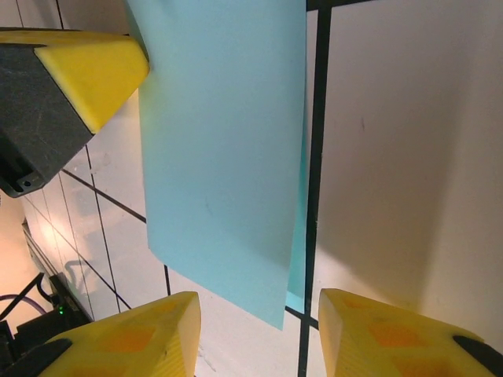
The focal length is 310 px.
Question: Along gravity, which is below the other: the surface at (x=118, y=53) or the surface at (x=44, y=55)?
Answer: The surface at (x=118, y=53).

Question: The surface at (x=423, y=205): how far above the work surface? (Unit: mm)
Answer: ~0 mm.

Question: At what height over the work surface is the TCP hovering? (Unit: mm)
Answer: ~22 mm.

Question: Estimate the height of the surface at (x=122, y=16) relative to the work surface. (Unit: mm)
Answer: ~0 mm.

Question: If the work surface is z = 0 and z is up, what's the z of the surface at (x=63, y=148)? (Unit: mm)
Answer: ~41 mm.

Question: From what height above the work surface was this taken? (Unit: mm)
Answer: ~77 mm.

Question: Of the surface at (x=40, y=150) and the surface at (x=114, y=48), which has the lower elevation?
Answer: The surface at (x=114, y=48).

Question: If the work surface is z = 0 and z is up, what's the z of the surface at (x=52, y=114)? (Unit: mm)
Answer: ~43 mm.

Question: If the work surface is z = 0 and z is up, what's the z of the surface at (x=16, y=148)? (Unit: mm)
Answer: ~56 mm.

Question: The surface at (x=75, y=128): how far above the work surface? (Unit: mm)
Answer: ~37 mm.

